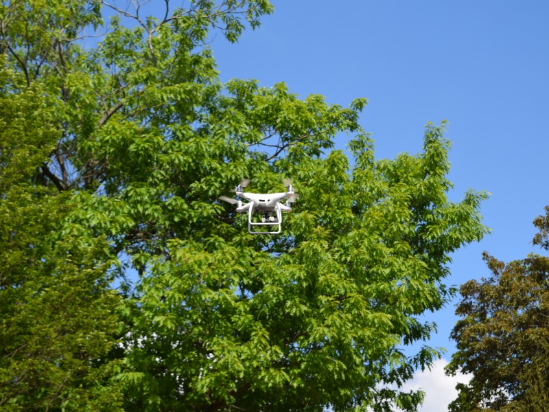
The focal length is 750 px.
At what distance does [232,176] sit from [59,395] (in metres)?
6.68

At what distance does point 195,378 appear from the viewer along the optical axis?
633 inches

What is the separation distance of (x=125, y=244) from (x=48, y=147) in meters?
3.86

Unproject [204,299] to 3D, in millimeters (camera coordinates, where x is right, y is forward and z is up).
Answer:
(-1490, 16024, -1989)

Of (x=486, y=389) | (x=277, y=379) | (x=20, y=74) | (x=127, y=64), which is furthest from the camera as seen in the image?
(x=486, y=389)

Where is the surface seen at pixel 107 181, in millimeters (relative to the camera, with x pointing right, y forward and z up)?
(-4667, 20962, 681)

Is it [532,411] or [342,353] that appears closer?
[342,353]

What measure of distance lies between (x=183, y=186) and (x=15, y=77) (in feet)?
16.3

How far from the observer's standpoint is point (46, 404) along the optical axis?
14.4 m

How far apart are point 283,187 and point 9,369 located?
7923mm

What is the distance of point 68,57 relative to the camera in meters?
22.4

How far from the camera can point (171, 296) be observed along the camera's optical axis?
1597cm

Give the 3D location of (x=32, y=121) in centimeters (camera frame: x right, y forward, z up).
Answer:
(-523, 1623, 183)

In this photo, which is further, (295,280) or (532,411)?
(532,411)

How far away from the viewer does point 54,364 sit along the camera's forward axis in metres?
14.5

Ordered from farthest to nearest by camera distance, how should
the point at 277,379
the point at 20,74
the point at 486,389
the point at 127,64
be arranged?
the point at 486,389 > the point at 127,64 > the point at 20,74 > the point at 277,379

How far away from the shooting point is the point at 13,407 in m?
13.4

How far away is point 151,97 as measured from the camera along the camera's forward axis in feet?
64.3

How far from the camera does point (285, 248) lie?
1950 cm

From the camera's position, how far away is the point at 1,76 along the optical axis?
52.2 feet

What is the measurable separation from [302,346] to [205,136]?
21.2ft

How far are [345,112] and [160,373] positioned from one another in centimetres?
924

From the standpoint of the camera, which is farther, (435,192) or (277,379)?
(435,192)
